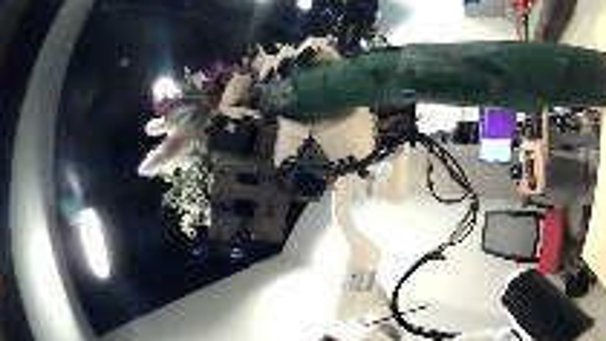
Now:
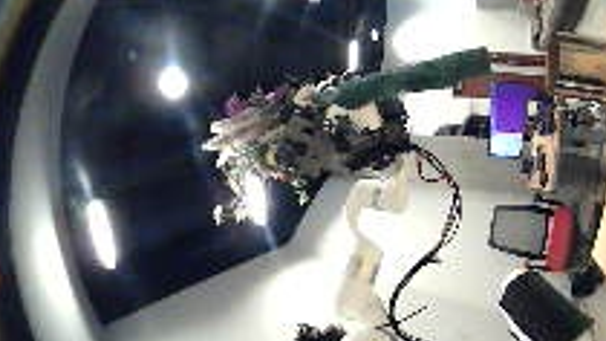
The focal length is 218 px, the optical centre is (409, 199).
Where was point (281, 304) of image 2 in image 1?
[277, 312]
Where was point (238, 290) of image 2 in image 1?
[232, 299]
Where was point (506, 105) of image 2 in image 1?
[495, 113]
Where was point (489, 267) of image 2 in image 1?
[484, 270]
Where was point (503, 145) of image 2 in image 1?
[493, 152]
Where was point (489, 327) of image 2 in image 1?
[484, 331]
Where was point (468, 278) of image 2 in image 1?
[462, 283]
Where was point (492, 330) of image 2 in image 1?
[487, 334]
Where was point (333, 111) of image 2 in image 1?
moved
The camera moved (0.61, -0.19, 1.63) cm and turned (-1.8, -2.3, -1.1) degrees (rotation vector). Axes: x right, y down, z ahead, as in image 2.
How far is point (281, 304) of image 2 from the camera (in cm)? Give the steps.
Same point in image 1: (277, 312)
Lens distortion: too large to triangulate
Estimated depth ≈ 180.2 cm
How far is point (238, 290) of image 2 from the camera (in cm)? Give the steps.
Same point in image 1: (232, 299)
Lens distortion: too large to triangulate
Estimated depth ≈ 189.0 cm
